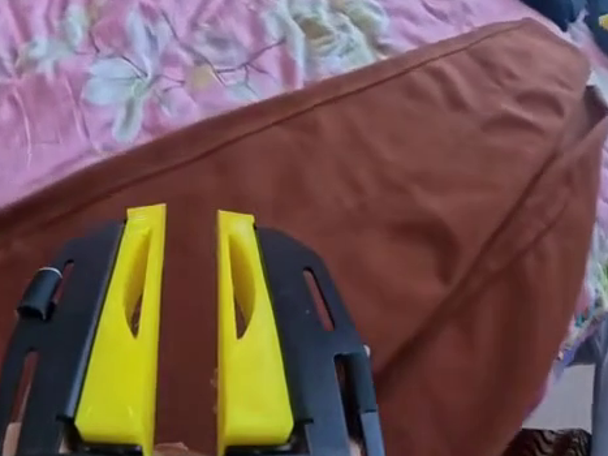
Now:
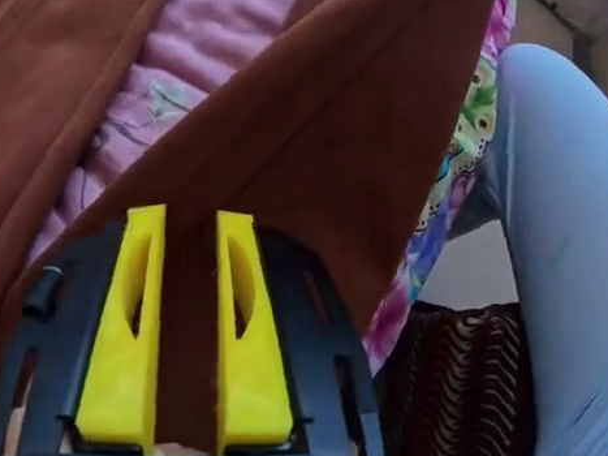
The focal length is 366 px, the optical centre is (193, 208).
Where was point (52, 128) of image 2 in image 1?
[386, 185]
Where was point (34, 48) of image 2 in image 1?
[367, 107]
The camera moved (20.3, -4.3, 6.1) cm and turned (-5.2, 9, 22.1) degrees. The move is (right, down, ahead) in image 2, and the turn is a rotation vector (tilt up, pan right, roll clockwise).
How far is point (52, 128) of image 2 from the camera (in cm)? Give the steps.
Match in image 1: (386, 185)
Lens distortion: too large to triangulate
Depth by eye ≈ 25.5 cm
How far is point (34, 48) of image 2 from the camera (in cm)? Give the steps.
Match in image 1: (367, 107)
Lens distortion: too large to triangulate
Depth by eye ≈ 28.0 cm
